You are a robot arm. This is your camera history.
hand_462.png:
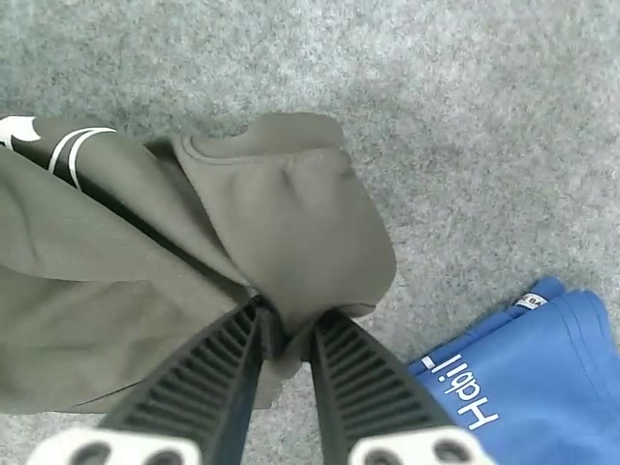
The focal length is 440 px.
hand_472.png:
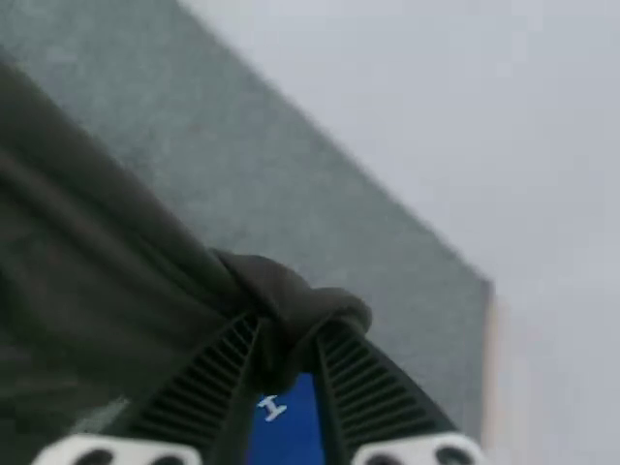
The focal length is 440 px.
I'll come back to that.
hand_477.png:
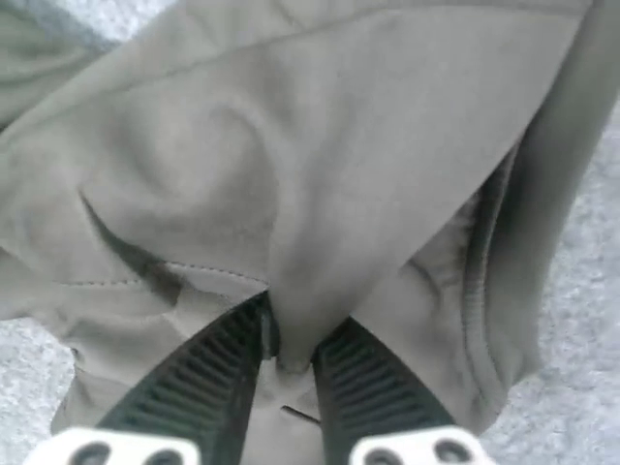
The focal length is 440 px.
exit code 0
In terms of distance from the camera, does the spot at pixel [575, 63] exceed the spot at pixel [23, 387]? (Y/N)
N.

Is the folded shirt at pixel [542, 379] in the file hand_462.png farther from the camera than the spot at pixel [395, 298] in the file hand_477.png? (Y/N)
Y.

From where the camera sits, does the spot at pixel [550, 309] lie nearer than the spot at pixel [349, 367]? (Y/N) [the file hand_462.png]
N.

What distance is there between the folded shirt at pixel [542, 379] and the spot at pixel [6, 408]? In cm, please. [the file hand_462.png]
29cm.

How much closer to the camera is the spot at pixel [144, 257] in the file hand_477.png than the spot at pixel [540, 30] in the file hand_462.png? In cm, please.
10cm.

